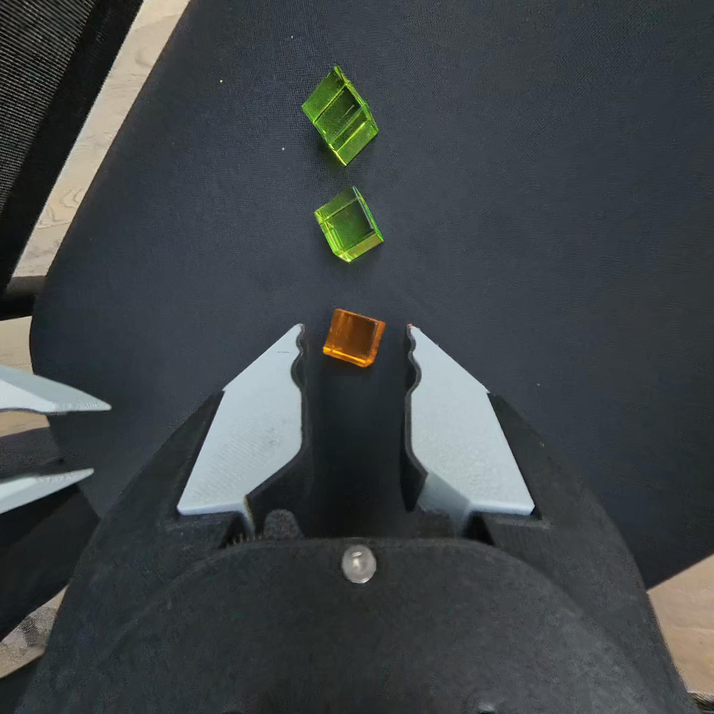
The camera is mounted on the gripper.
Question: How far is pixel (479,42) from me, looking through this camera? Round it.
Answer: 14 centimeters

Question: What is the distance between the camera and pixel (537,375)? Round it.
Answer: 16 centimeters

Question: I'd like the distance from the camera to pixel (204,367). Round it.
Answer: 20 centimeters

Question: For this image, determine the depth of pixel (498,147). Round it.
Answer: 15 centimeters

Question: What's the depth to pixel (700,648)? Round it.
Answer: 63 centimeters

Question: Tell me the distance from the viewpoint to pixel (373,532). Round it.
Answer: 19 centimeters

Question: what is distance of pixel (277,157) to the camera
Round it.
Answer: 18 centimeters

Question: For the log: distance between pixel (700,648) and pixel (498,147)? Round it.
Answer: 108 centimeters

